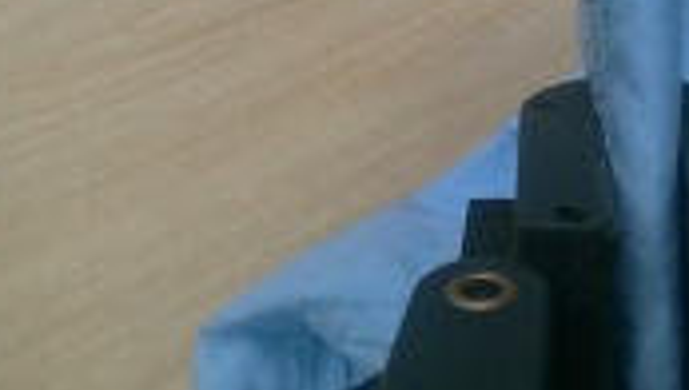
Say the depth of the point at (543,224). [cm] Just the number.
7.7
What distance separates the point at (683,204) from the cloth strip at (643,125)? [cm] Just the number.
1.0
Along the viewing direction, how far away is the cloth strip at (643,125)? [cm] Just the number.
8.9
Where along the depth axis is the point at (683,204), counting from the camera? [cm] Just the number.
8.5
What distance is the point at (547,37) from the camera at? [cm] Just the number.
19.9
Less than 46 cm between the lens and the point at (105,348)? (yes/no)
yes
Quick sanity check: the point at (21,264) more than 9 cm out from the camera? (yes/no)
yes
how far between the point at (543,224) and the point at (49,224)
[cm] Just the number.
16.5
